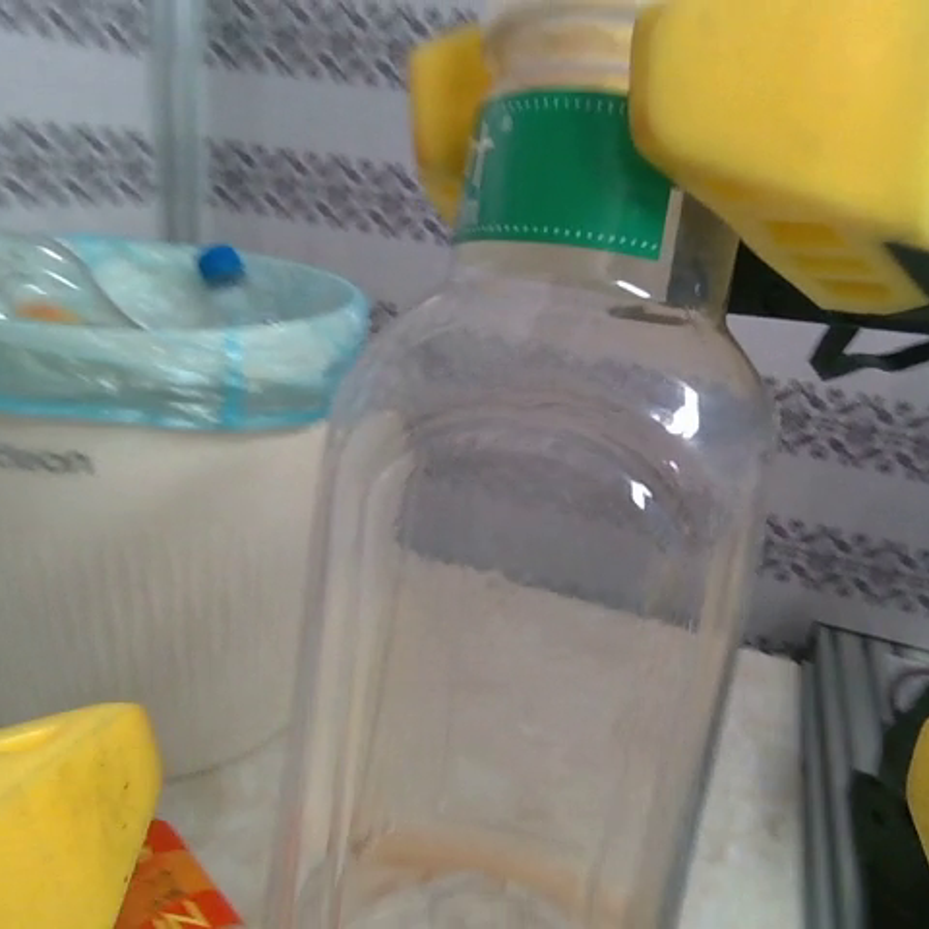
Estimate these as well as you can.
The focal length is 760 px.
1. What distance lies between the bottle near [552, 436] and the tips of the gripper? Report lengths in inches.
1.5
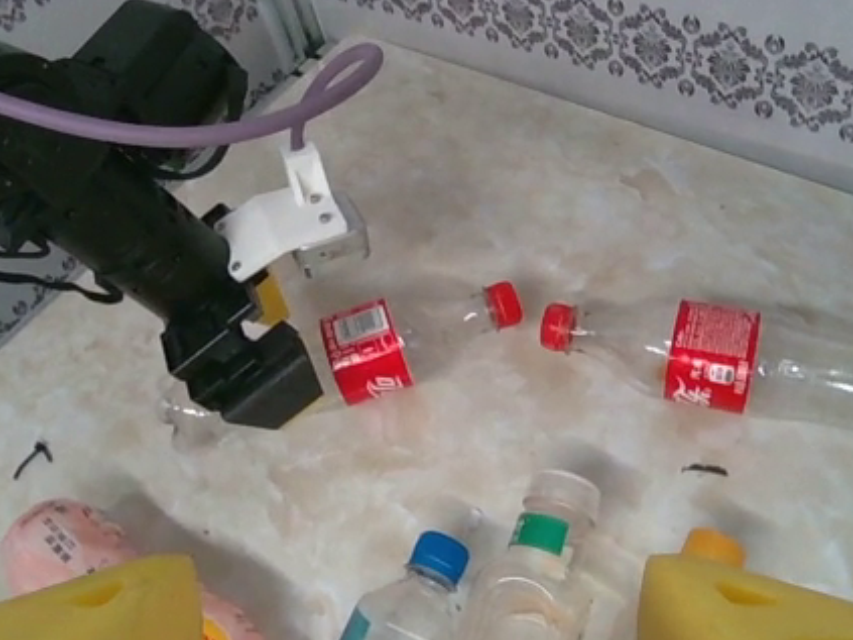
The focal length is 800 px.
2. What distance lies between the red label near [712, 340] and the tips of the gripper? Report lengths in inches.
15.4
